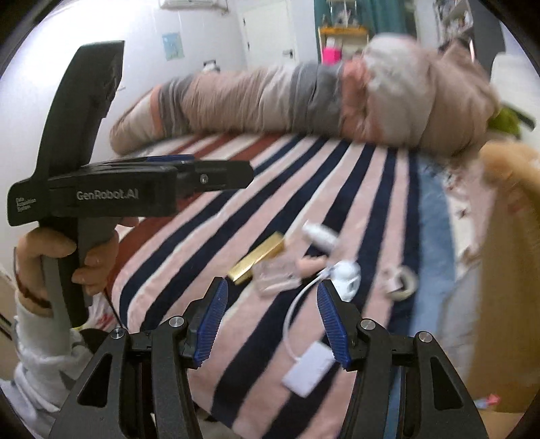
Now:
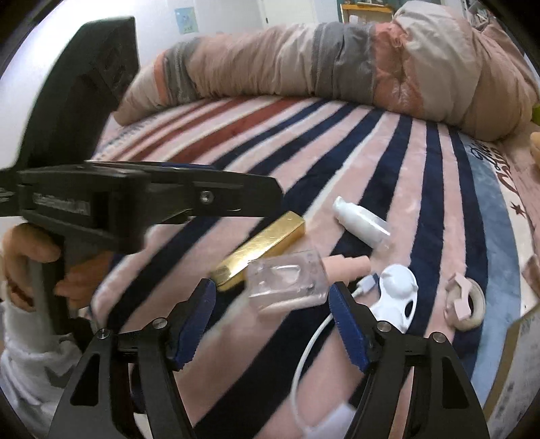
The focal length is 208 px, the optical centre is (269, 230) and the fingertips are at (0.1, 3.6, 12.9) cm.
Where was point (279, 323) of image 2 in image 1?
[273, 298]
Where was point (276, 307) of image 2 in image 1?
[271, 288]
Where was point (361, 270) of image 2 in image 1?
[321, 264]
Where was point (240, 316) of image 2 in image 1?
[248, 297]
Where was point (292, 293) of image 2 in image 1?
[280, 279]
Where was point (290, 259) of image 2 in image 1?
[278, 260]
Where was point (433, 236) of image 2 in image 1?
[374, 243]
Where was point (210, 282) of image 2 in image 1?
[222, 281]
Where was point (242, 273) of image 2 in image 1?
[248, 271]
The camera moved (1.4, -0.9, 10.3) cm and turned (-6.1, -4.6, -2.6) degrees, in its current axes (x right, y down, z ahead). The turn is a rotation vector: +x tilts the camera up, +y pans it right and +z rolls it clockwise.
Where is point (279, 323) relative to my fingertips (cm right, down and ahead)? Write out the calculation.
In image 1: (273, 298)
Lens distortion: small
With the camera's turn undone = (273, 298) rotated by (6.1, 4.6, 2.6) degrees = (287, 275)
Parallax in y = 275 − 323 = -48 px
Pixels from centre = 275 − 230 = 45 px
Depth = (focal length × move down − pixels from centre × move ahead) ÷ parallax = (208 × (-0.9) − 45 × 10.3) ÷ (-48) = (-187.2 − 463.5) ÷ (-48) = -650.7 ÷ (-48) = 13.6 cm
Right of the camera ≈ 0.7 cm
Down from the camera ≈ 6.6 cm
From the fingertips = (right, down, depth) − fingertips = (0.7, 6.6, 13.6) − (0.1, 3.6, 12.9) = (0.6, 3.0, 0.7) cm
If I closed now, would that point be between the fingertips? no
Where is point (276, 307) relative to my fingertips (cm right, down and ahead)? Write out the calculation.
In image 1: (271, 288)
Lens distortion: small
With the camera's turn undone = (271, 288) rotated by (6.1, 4.6, 2.6) degrees = (285, 265)
Parallax in y = 265 − 307 = -42 px
Pixels from centre = 265 − 230 = 35 px
Depth = (focal length × move down − pixels from centre × move ahead) ÷ parallax = (208 × (-0.9) − 35 × 10.3) ÷ (-42) = (-187.2 − 360.5) ÷ (-42) = -547.7 ÷ (-42) = 13.0 cm
Right of the camera ≈ 0.5 cm
Down from the camera ≈ 5.1 cm
From the fingertips = (right, down, depth) − fingertips = (0.5, 5.1, 13.0) − (0.1, 3.6, 12.9) = (0.4, 1.5, 0.1) cm
If I closed now, would that point be between the fingertips? maybe
